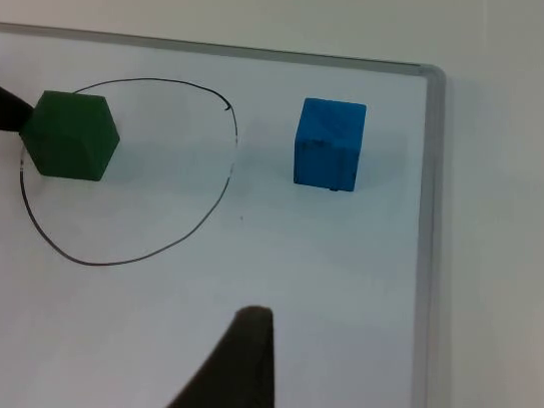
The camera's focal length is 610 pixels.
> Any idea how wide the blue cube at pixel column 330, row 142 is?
4.9 centimetres.
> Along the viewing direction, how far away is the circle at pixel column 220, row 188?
49.4 centimetres.
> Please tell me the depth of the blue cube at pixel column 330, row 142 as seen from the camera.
45.5 centimetres.
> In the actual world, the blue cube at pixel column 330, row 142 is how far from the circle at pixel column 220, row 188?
10.1 centimetres.
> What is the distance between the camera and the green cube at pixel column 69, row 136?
45.9 centimetres.
